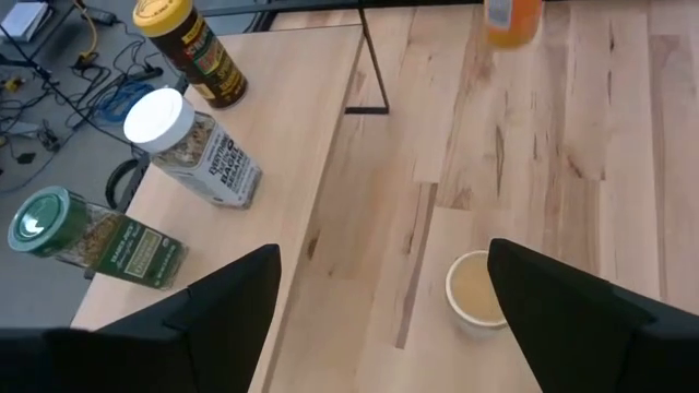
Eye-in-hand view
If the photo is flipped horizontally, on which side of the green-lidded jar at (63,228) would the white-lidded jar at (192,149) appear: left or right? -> left
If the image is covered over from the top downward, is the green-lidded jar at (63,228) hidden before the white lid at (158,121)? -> no
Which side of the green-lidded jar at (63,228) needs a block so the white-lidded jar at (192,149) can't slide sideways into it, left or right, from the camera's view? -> right
